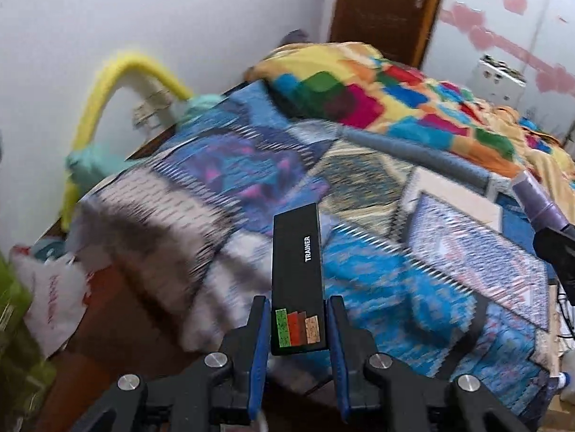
The real width of the black rectangular box seen at (x=297, y=263) is roughly 21 millimetres.
The black rectangular box seen at (x=297, y=263) has a depth from the camera of 125 millimetres.
